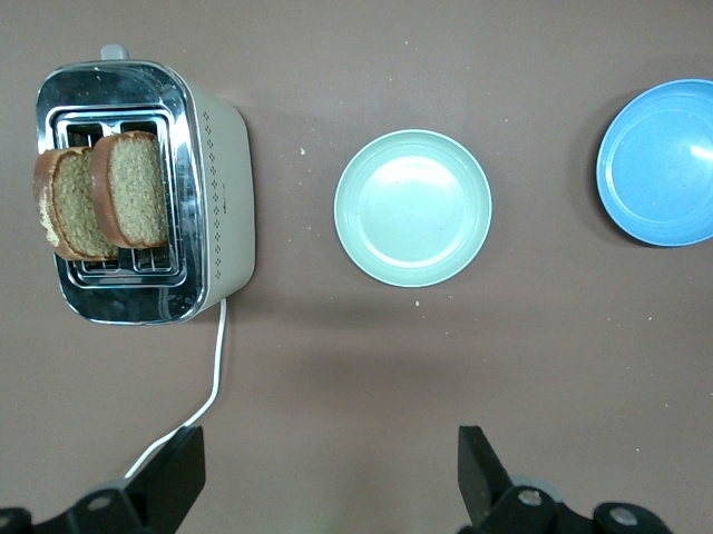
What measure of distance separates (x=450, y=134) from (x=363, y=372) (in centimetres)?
34.3

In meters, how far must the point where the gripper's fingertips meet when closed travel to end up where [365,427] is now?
0.49

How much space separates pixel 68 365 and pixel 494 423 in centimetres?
62.9

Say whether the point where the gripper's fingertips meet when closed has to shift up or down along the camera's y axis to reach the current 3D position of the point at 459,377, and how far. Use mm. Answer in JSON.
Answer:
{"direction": "down", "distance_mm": 87}

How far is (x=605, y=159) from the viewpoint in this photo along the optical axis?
53.0 cm

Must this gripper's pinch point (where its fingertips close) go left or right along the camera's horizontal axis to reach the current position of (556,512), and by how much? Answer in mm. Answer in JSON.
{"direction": "right", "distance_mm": 56}

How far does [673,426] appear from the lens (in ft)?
1.97

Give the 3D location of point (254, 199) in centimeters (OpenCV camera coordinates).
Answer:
(-14.2, -9.7, 57.9)

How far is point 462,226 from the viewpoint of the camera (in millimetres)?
561

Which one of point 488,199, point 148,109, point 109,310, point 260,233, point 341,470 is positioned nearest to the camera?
point 148,109

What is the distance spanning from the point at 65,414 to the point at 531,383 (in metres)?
0.69

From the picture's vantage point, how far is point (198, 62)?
55.5 cm

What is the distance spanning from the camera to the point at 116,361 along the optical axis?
0.63 metres

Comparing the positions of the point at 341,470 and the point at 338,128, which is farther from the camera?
the point at 341,470

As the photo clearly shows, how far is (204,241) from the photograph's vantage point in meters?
0.41

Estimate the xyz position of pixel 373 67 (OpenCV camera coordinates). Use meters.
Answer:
(0.017, -0.260, 0.545)

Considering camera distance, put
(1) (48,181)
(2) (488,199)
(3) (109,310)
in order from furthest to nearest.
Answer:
(2) (488,199) → (3) (109,310) → (1) (48,181)

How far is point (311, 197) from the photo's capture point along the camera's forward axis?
575 mm

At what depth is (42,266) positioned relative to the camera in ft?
2.00

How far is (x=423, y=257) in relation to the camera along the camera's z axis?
0.57 metres

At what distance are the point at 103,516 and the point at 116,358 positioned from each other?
613 mm

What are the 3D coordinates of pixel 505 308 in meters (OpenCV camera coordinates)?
(0.197, 0.050, 0.585)

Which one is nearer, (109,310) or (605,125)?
(109,310)

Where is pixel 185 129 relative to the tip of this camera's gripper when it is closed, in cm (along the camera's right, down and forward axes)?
(-15.0, -19.3, 22.9)

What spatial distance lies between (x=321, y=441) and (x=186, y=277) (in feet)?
1.13

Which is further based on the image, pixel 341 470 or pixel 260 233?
pixel 341 470

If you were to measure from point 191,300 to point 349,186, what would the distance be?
24.6cm
